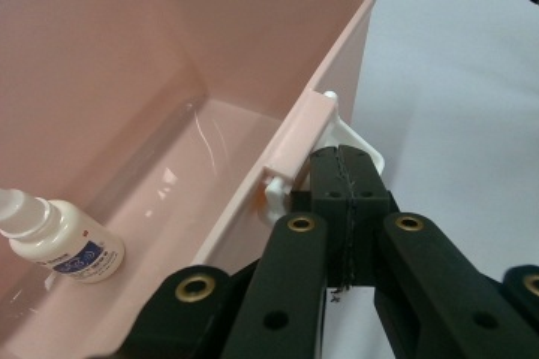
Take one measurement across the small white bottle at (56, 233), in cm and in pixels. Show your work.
True size ≈ 3.1 cm
Endpoints: (43, 265), (70, 203)
Size in the image = √((70 − 43)² + (265 − 203)²) = 68 px
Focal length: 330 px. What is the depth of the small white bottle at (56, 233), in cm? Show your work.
Distance from the camera = focal length × true size ÷ size in the image = 330 × 3.1 ÷ 68 = 15.0 cm
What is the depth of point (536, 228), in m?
0.216
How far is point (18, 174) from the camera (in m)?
0.176
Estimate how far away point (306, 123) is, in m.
0.096
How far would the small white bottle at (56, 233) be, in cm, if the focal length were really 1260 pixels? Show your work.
Distance from the camera = focal length × true size ÷ size in the image = 1260 × 3.1 ÷ 68 = 57.4 cm
